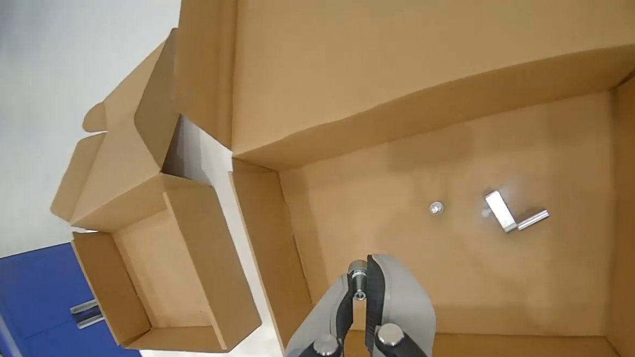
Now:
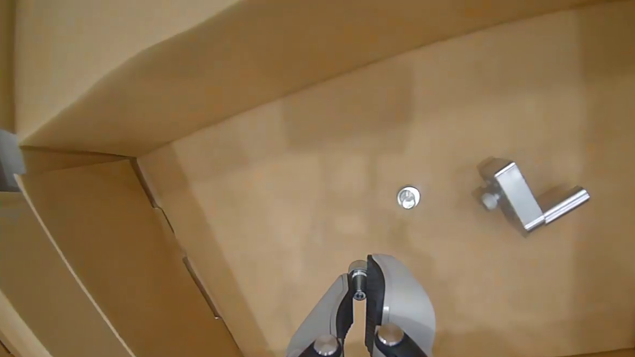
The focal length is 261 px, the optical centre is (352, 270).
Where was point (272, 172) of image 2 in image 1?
[357, 187]
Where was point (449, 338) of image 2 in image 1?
[455, 310]
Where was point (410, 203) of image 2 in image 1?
[436, 211]
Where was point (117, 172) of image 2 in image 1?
[270, 179]
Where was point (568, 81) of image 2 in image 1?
[538, 145]
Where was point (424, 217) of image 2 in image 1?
[444, 221]
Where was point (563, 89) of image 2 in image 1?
[535, 150]
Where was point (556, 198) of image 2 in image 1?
[529, 214]
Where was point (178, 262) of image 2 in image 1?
[289, 236]
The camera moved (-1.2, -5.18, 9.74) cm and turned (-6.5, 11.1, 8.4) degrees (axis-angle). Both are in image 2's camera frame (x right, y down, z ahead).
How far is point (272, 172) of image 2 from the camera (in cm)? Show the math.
Same point in image 1: (357, 187)
Lens distortion: small
With the camera's turn undone = (357, 187) rotated by (6.5, -11.1, -8.4) degrees = (290, 155)
Parallax in x = 290 - 272 = 18 px
Pixels from centre = 290 - 352 = -62 px
Depth = (focal length * move right - pixels from centre * move ahead) / parallax = (261 * (-1.2) - (-62) * 9.74) / 18 = (-313.2 - (-603.88)) / 18 = 290.68 / 18 = 16.1 cm
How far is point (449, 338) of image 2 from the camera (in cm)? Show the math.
Same point in image 1: (455, 310)
Lens distortion: small
With the camera's turn undone = (455, 310) rotated by (6.5, -11.1, -8.4) degrees = (402, 268)
Parallax in y = 268 - 338 = -70 px
Pixels from centre = 268 - 270 = -2 px
Depth = (focal length * move down - pixels from centre * move ahead) / parallax = (261 * (-5.18) - (-2) * 9.74) / (-70) = (-1351.98 - (-19.48)) / (-70) = -1332.5 / (-70) = 19.0 cm
